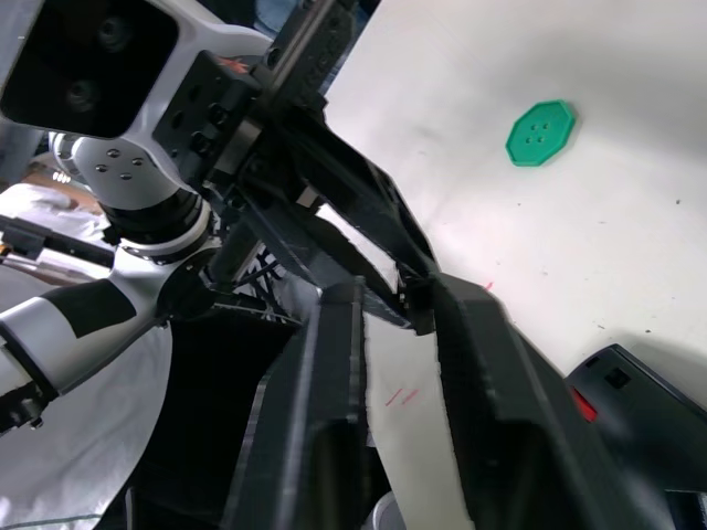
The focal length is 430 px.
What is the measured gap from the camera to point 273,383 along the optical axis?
0.07 metres

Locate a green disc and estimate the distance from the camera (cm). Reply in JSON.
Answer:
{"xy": [540, 133], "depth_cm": 27.2}

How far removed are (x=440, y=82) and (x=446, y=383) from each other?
37.7cm

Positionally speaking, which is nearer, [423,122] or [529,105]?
[529,105]

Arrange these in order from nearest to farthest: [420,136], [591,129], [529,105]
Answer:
[591,129] → [529,105] → [420,136]

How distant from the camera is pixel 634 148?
0.22m

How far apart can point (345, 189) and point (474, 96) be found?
0.912ft

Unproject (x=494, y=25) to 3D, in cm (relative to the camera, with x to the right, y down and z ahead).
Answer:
(12.1, -19.7, 36.2)

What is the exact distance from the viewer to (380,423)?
0.30m

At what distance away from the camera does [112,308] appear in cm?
31.3

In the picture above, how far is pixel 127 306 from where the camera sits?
321mm

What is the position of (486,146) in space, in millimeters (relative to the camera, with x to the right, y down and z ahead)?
(99, -82, 316)

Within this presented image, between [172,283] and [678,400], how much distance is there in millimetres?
306

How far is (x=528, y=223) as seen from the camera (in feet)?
0.86

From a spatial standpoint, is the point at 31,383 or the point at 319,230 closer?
the point at 319,230

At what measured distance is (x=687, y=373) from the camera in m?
0.17

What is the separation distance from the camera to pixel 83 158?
0.22 m

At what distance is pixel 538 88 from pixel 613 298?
162mm
